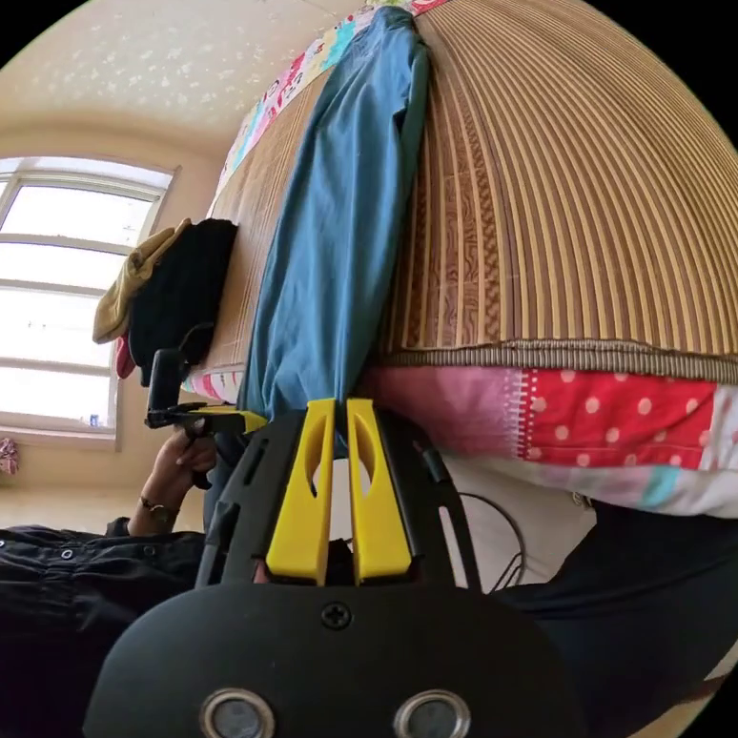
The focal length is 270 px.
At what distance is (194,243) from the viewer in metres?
0.58

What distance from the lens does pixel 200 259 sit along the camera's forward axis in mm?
594

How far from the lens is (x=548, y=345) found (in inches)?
5.58

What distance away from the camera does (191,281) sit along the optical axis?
0.57 m

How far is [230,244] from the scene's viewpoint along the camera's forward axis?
65.8 cm

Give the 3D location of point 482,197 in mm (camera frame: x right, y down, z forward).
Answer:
(88, -131, 175)

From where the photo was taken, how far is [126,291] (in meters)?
0.45

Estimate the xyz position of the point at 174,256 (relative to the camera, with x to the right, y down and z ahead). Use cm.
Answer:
(-47.8, -30.9, 53.9)

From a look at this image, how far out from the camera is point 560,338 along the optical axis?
137 mm

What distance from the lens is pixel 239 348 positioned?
0.45 m

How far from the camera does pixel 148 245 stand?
0.49 metres
